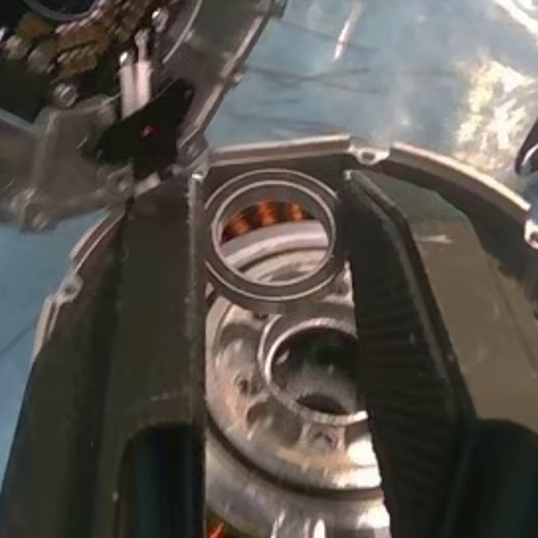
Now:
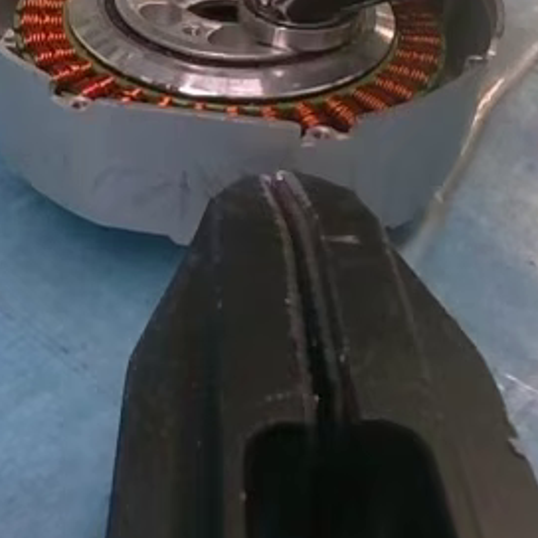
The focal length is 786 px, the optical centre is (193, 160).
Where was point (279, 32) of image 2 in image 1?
hidden
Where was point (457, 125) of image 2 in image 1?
out of view
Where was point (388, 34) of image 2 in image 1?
hidden
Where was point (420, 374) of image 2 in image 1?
on the gripper
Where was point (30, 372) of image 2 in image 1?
out of view
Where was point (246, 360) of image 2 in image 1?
on the gripper
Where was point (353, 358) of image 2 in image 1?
on the gripper
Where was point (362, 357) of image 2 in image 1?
on the gripper
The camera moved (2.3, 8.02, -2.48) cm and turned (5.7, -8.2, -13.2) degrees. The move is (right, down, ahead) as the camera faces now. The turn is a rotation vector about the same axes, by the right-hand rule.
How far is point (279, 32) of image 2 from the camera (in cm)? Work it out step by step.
Match in image 1: hidden, so can't triangulate
Depth ≈ 13.0 cm
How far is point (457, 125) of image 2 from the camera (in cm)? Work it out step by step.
Match in image 1: out of view, so can't triangulate
Depth ≈ 13.2 cm
